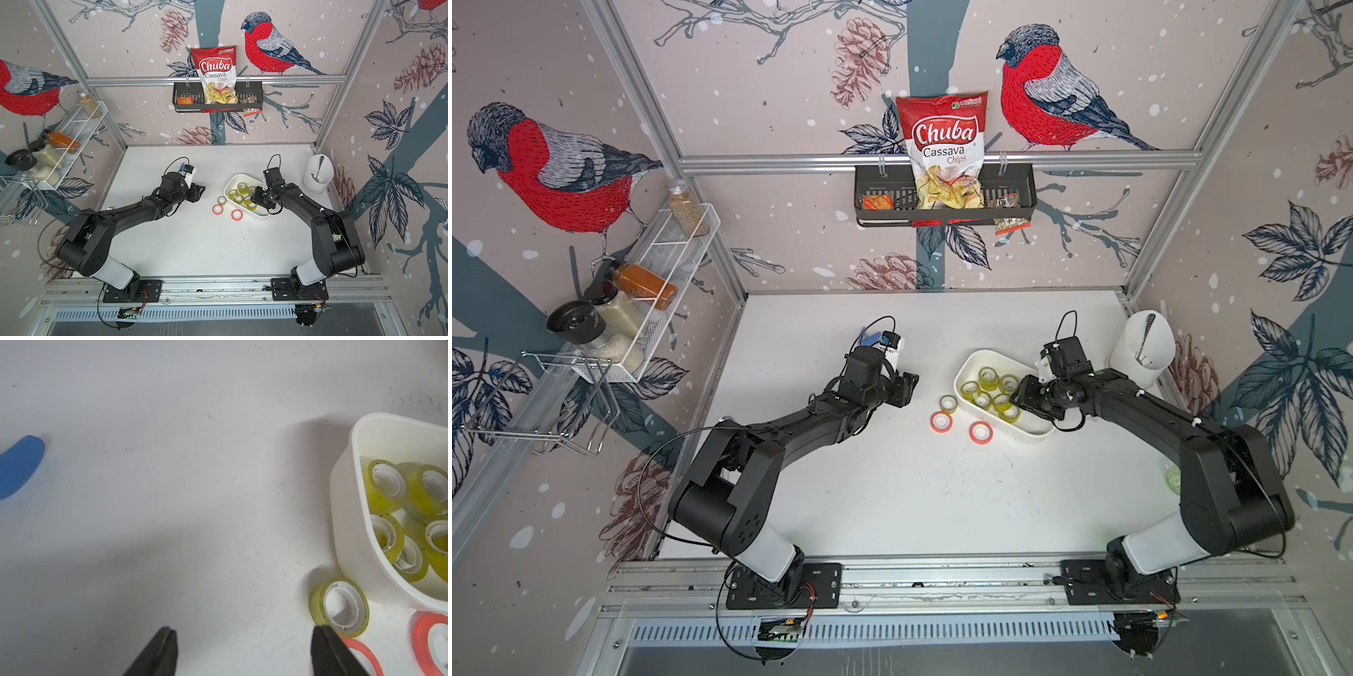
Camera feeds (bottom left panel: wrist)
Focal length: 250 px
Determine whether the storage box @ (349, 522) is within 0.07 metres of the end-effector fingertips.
No
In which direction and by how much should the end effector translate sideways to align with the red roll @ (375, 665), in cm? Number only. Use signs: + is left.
-9.9
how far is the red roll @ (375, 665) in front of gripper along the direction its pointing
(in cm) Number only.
5.1
